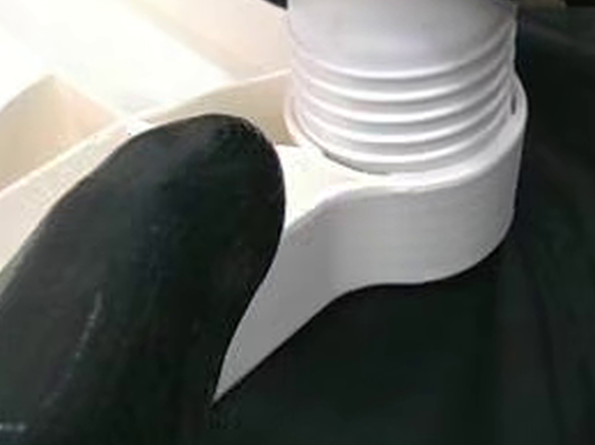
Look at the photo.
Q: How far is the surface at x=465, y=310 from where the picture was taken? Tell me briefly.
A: Looks like 20.6 cm.
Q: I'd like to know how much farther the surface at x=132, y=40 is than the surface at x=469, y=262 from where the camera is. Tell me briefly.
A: About 4.2 cm.
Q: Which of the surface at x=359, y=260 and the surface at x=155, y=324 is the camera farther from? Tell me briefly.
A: the surface at x=359, y=260
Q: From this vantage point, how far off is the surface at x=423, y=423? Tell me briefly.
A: 18.9 cm from the camera.
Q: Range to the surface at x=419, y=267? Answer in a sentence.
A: It's about 21.0 cm away.
